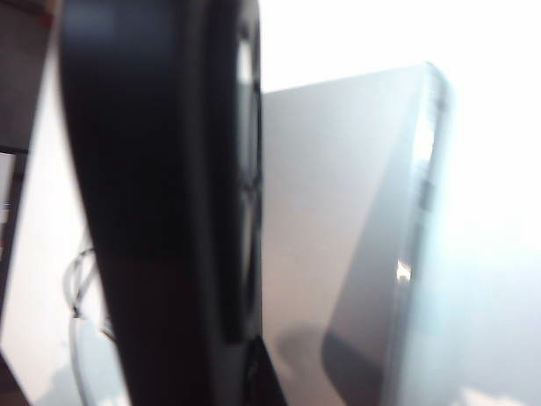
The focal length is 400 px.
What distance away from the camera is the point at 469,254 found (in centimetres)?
18.4

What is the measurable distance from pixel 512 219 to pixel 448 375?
76mm

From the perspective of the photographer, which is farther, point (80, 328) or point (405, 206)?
point (80, 328)

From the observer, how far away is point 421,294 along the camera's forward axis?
189mm

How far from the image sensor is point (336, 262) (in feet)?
0.703

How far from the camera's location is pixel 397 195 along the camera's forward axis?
19.3 cm

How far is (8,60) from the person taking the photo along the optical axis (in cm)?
214.5

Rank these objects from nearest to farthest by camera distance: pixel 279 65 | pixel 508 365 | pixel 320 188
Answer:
pixel 508 365 < pixel 320 188 < pixel 279 65

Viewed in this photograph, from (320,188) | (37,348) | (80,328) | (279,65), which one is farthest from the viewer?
(37,348)

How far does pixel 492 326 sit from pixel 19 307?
817 mm

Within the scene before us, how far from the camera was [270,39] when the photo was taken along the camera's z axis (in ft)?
1.044

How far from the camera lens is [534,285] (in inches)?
6.44

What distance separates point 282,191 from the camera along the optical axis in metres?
0.253

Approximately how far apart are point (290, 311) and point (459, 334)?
91 mm

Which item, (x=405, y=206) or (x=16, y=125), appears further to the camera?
(x=16, y=125)

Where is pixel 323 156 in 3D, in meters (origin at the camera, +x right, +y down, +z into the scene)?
(0.031, -0.027, 0.232)

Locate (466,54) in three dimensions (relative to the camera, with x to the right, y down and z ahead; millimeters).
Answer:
(97, -73, 198)

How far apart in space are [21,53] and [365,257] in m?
2.583

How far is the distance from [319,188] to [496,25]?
11.7 centimetres

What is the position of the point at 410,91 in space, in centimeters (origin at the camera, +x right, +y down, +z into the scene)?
(6.9, -5.5, 19.7)

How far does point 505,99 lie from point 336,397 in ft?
0.537

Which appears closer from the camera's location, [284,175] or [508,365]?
[508,365]

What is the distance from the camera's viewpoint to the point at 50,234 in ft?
2.221
